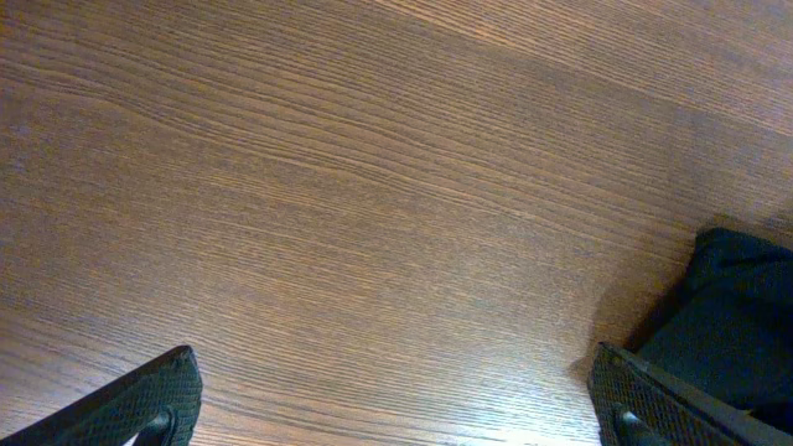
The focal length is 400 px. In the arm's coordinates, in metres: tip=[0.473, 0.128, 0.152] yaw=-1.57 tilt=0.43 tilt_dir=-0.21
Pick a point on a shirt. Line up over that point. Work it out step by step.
Shirt: at (742, 311)
Going straight down, the gripper lands at: (370, 267)
Offset right in the image ≈ 0.257 m
Offset up in the image ≈ -0.030 m
Image right, in the arm's axes = (cos(yaw), sin(yaw)) = (cos(-1.57), sin(-1.57)) = (0.001, -1.000)
Image up, in the arm's axes = (-sin(yaw), cos(yaw)) = (1.000, 0.001)
Move = offset right × image right + offset up × image up = 0.257 × (0.001, -1.000) + (-0.030) × (1.000, 0.001) = (-0.030, -0.257) m
Goal = tip + move = (0.473, 0.128) + (-0.030, -0.257) = (0.443, -0.129) m
Length of the move = √((-0.030)² + (-0.257)²) = 0.259 m
Lined up already (within 0.02 m)? 0.259 ≥ 0.02, so no
